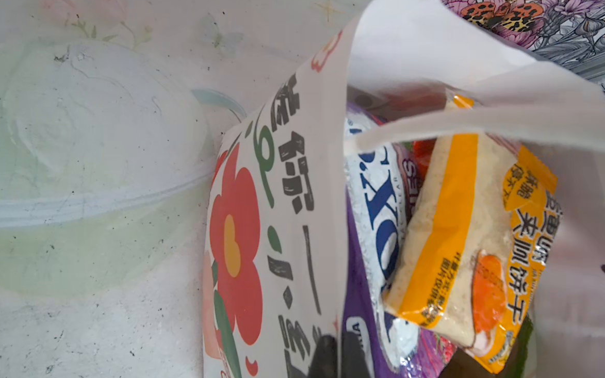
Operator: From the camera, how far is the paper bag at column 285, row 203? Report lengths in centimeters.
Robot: Approximately 12.0 cm.
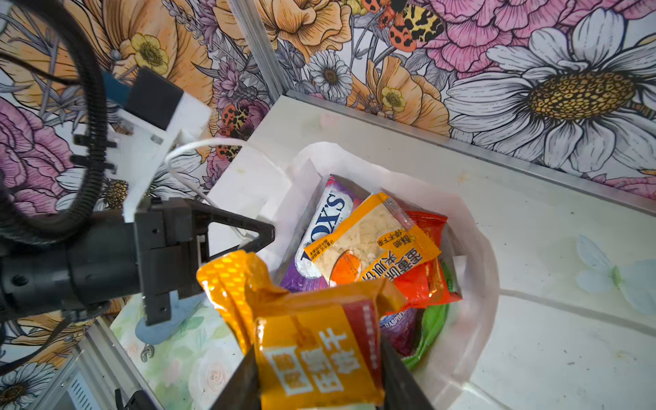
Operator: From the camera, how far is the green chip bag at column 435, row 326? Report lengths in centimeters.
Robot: Approximately 20.9 cm.
